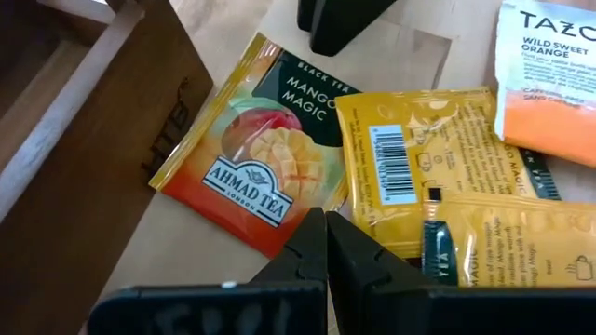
Estimate how far from the lens the spot at [504, 41] is. Approximately 12.3cm.
Give me the difference in range between the mango sachet at [264, 148] and the dark tray at [84, 140], the first being farther. Approximately 3.0cm.
Distance of the spot at [183, 89] from the lens? Approximately 11.2cm.
Compute the norm of the vector from the spot at [195, 237] to the dark tray at [84, 140]. Approximately 4.7cm.
camera distance: the spot at [269, 156] less than the spot at [336, 267]? (Y/N) N.
For this image, is the spot at [545, 127] less than 20cm away from the camera? (Y/N) Y.
Is the separation between the spot at [195, 237] and the camera under 20cm? (Y/N) Y.
So how far is the mango sachet at [264, 148] from the spot at [504, 41]? Approximately 10.8cm.
